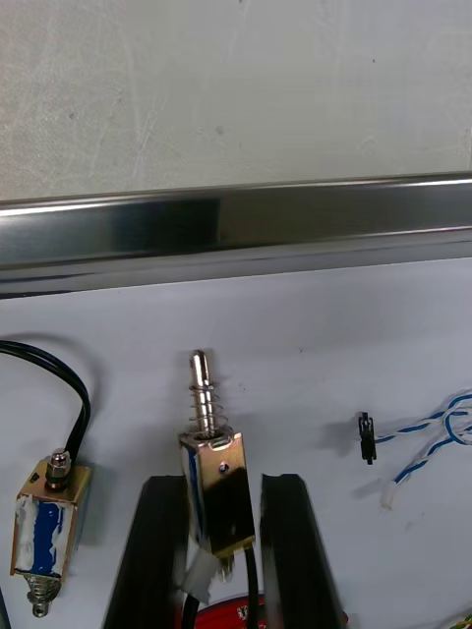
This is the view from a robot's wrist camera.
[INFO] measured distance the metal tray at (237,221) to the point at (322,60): 5.8 centimeters
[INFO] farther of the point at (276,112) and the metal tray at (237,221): The point at (276,112)
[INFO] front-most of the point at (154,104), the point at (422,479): The point at (154,104)
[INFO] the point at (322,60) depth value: 10.0 centimeters
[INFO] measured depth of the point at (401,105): 10.6 centimeters
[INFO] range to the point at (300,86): 10.1 centimeters
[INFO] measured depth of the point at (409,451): 13.3 centimeters
